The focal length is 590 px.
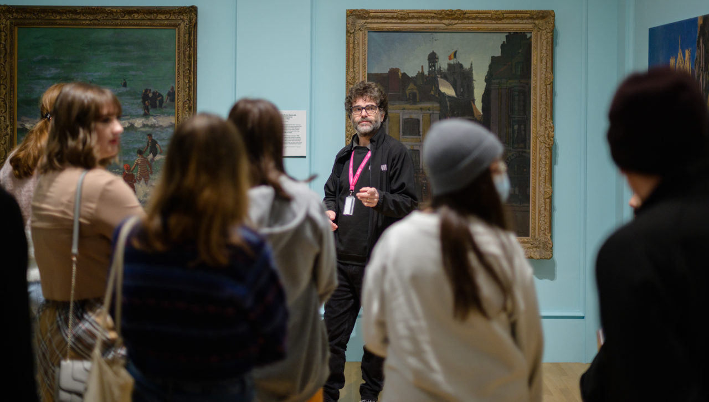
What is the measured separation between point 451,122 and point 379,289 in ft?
1.87

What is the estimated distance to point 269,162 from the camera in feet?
6.93

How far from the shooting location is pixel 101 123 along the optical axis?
2289mm

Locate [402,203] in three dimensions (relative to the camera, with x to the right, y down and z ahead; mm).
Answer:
(342, 18, 4160)

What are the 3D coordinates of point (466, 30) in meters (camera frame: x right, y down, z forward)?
(1.01, -1.54, 5.33)

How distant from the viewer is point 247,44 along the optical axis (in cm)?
534

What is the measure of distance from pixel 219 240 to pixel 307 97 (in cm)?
394

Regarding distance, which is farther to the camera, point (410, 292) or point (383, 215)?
point (383, 215)

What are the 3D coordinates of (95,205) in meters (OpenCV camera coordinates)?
(-0.93, 0.02, 2.11)

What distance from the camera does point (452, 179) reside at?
5.83ft

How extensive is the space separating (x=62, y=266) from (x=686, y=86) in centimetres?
210

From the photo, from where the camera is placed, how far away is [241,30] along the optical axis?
534 cm

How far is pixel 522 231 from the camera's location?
5.41 m

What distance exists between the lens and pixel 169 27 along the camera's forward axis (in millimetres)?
5324

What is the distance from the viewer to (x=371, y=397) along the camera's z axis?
425 centimetres

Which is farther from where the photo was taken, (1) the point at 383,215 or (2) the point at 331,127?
(2) the point at 331,127

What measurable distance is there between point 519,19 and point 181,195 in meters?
4.50

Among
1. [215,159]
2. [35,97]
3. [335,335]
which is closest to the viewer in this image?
[215,159]

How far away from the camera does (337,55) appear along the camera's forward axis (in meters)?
5.37

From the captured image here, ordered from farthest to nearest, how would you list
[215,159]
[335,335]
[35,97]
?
[35,97] → [335,335] → [215,159]

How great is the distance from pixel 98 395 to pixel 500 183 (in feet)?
4.72

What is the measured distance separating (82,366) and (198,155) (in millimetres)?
982

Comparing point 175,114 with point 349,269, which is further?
point 175,114
